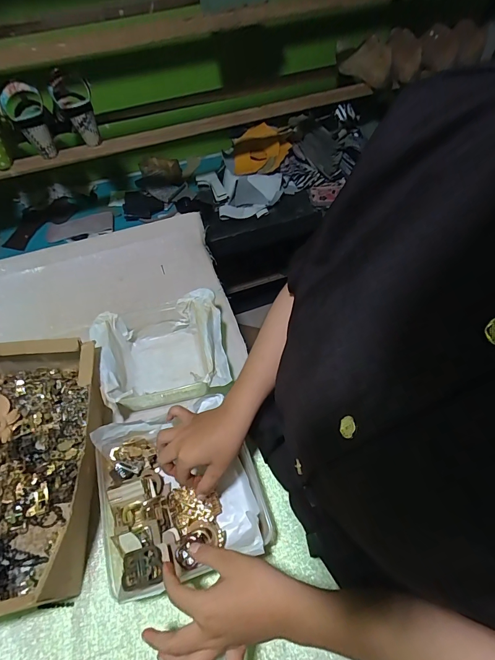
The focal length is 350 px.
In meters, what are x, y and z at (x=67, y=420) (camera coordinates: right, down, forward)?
(-0.269, 0.135, 0.517)

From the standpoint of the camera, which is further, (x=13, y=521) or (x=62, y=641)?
(x=13, y=521)

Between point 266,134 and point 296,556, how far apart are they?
107.4 centimetres

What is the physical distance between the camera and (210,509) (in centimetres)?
45.6

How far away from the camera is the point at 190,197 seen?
102.6 cm

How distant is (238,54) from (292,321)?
3.387ft

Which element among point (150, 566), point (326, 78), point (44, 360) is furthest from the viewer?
point (326, 78)

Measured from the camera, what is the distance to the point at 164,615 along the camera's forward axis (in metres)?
0.424

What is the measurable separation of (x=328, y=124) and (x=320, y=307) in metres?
0.964

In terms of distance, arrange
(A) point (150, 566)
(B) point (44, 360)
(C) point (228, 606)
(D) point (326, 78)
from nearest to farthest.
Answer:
(C) point (228, 606)
(A) point (150, 566)
(B) point (44, 360)
(D) point (326, 78)

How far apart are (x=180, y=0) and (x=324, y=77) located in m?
0.470

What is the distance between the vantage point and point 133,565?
0.403 meters

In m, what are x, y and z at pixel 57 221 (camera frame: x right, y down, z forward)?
(-0.553, -0.316, 1.005)

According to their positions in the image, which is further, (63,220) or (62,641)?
(63,220)

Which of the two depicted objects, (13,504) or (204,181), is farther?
(204,181)

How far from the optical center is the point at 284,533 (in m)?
0.465

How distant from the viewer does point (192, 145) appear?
1.099 m

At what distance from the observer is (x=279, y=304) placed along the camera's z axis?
17.50 inches

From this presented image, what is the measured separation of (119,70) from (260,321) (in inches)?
40.81

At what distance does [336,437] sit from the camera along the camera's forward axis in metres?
0.238

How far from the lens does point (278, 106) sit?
869mm

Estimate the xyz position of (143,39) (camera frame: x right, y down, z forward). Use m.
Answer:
(-0.184, -0.516, 0.614)

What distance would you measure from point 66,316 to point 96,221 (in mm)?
455
